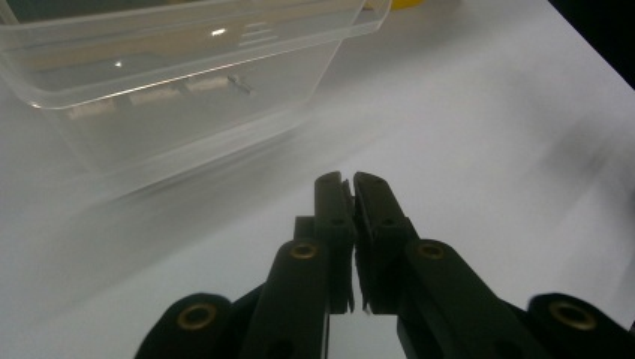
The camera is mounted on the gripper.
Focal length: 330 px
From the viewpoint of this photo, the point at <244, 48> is 21 cm away.
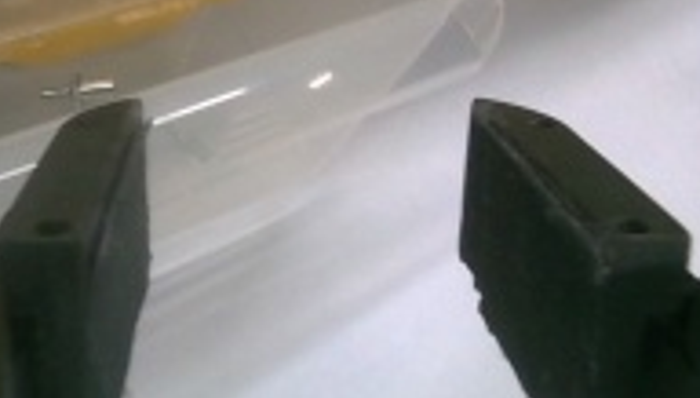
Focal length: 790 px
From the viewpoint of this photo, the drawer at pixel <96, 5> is 21 cm away.
